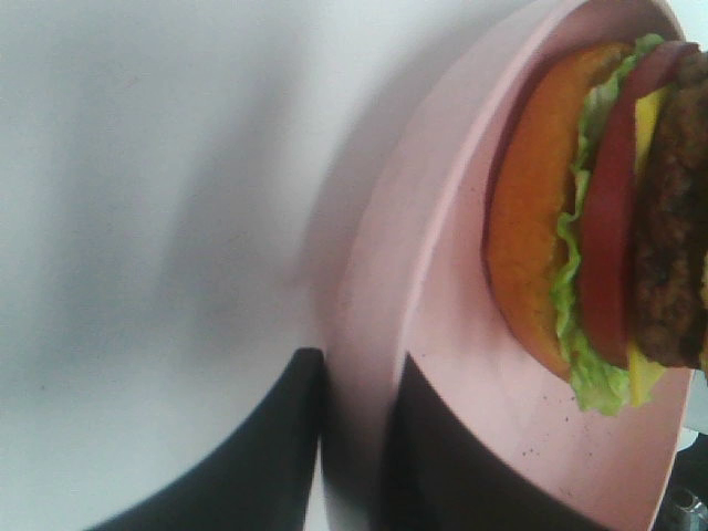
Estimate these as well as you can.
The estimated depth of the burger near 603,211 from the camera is 12.9 centimeters.
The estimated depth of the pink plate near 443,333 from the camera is 15.7 centimeters.
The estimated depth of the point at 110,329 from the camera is 11.1 centimeters.
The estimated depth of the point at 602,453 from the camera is 19.3 centimeters.
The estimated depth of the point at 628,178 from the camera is 12.5 centimeters.
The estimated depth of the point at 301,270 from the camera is 13.2 centimeters.
